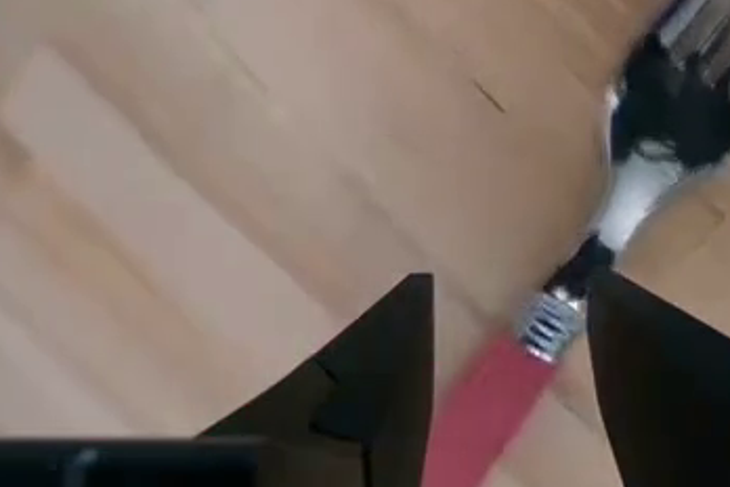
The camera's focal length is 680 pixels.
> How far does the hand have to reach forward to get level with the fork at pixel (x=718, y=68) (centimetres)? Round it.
About 2 centimetres.
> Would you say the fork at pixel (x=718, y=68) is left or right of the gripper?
Right.
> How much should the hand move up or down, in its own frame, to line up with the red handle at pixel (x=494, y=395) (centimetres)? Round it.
Down: 3 centimetres.
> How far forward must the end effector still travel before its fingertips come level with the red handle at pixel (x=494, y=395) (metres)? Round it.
About 0.02 metres.
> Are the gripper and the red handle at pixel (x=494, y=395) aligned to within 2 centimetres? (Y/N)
N.
